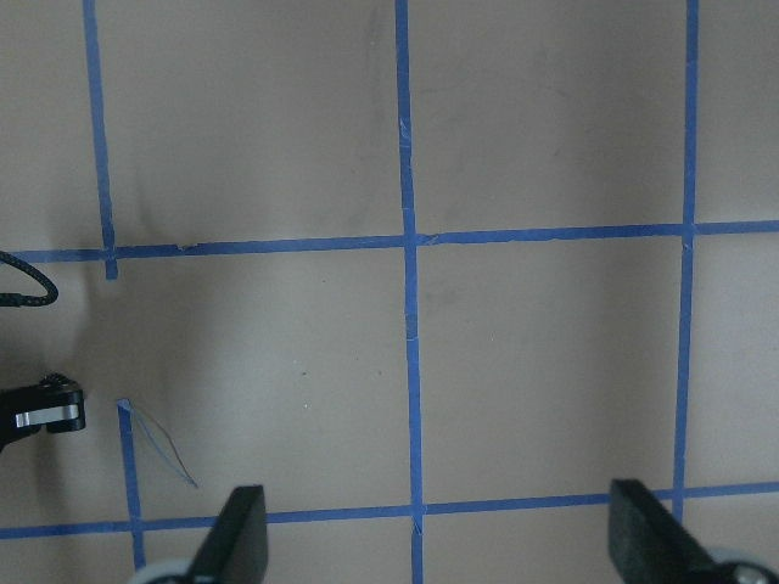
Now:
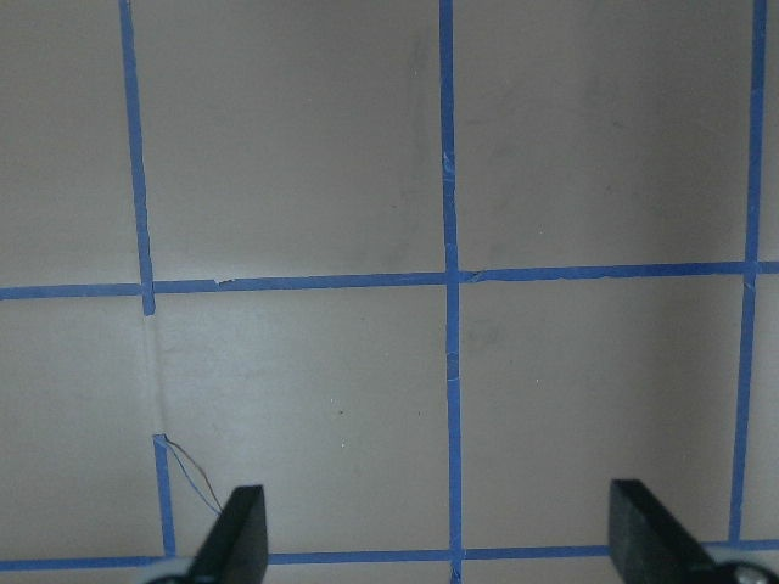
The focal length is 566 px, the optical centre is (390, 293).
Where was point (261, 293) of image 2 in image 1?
[223, 257]
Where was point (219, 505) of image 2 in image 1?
[184, 469]
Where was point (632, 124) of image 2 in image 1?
[576, 93]
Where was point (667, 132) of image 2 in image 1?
[609, 101]
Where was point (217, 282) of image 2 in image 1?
[179, 247]
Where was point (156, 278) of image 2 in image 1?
[118, 243]
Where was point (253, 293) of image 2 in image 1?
[216, 257]
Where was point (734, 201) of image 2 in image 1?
[672, 166]
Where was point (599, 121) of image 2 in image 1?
[546, 90]
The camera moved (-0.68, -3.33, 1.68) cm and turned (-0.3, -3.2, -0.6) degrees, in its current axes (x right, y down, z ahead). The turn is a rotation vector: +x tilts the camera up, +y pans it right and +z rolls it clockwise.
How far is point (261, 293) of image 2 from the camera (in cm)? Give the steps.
Match in image 1: (223, 257)
Lens distortion: small
With the camera's turn undone = (223, 257) rotated by (0.3, 3.2, 0.6) degrees = (257, 253)
Disparity in y = 253 - 293 = -40 px
Pixels from centre = 253 - 293 = -40 px
Depth = (focal length * move down - pixels from centre * move ahead) / disparity = (566 * (-3.33) - (-40) * 1.68) / (-40) = (-1884.78 - (-67.2)) / (-40) = -1817.58 / (-40) = 45.4 cm
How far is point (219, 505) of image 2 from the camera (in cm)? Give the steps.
Match in image 1: (184, 469)
Lens distortion: small
With the camera's turn undone = (184, 469) rotated by (0.3, 3.2, 0.6) degrees = (218, 461)
Disparity in y = 461 - 505 = -44 px
Pixels from centre = 461 - 293 = 168 px
Depth = (focal length * move down - pixels from centre * move ahead) / disparity = (566 * (-3.33) - 168 * 1.68) / (-44) = (-1884.78 - 282.24) / (-44) = -2167.02 / (-44) = 49.3 cm
